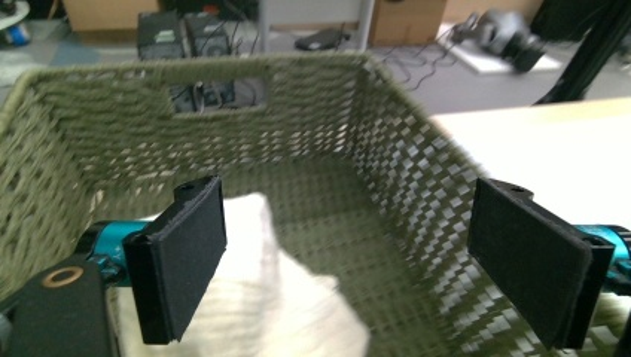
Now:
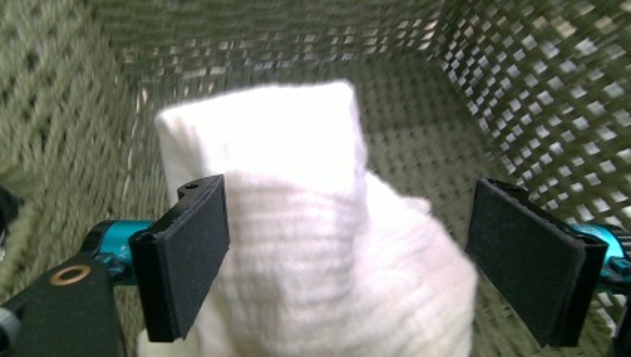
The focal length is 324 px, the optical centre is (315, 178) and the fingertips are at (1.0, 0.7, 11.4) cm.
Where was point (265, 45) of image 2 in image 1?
[208, 153]
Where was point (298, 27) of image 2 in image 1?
[235, 139]
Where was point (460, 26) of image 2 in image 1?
[365, 135]
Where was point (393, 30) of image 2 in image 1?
[312, 138]
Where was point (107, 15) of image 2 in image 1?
[69, 130]
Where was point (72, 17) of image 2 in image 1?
[37, 129]
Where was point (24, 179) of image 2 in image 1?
out of view
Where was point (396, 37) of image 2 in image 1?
[315, 144]
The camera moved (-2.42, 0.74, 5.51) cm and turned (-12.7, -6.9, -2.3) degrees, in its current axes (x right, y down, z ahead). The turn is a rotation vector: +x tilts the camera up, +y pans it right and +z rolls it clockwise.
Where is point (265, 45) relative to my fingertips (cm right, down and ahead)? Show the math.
In image 1: (208, 153)
Lens distortion: small
With the camera's turn undone = (208, 153) rotated by (12.7, 6.9, 2.3) degrees = (249, 77)
Parallax in y = 77 - 45 = 32 px
Pixels from centre = 77 - 178 = -101 px
Depth = (focal length * move down - pixels from centre * move ahead) / parallax = (324 * 0.74 - (-101) * 5.51) / 32 = (239.76 - (-556.51)) / 32 = 796.27 / 32 = 24.9 cm
Right of the camera = (x - centre x) * depth / focal length = (265 - 315) * 24.9 / 324 = -3.8 cm
Down from the camera = (y - centre y) * depth / focal length = (45 - 178) * 24.9 / 324 = -10.2 cm
Offset = (right, down, depth) - fingertips = (-3.8, -10.2, 24.9) - (1.0, 0.7, 11.4) = (-4.8, -10.9, 13.5) cm
If I closed now, would that point be between the fingertips? no
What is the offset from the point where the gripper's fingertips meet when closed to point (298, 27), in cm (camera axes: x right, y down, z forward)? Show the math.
In image 1: (235, 139)
Lens distortion: small
With the camera's turn undone = (235, 139) rotated by (12.7, 6.9, 2.3) degrees = (276, 62)
Parallax in y = 62 - 27 = 35 px
Pixels from centre = 62 - 178 = -116 px
Depth = (focal length * move down - pixels from centre * move ahead) / parallax = (324 * 0.74 - (-116) * 5.51) / 35 = (239.76 - (-639.16)) / 35 = 878.92 / 35 = 25.1 cm
Right of the camera = (x - centre x) * depth / focal length = (298 - 315) * 25.1 / 324 = -1.3 cm
Down from the camera = (y - centre y) * depth / focal length = (27 - 178) * 25.1 / 324 = -11.7 cm
Offset = (right, down, depth) - fingertips = (-1.3, -11.7, 25.1) - (1.0, 0.7, 11.4) = (-2.3, -12.4, 13.7) cm
If I closed now, would that point be between the fingertips? no
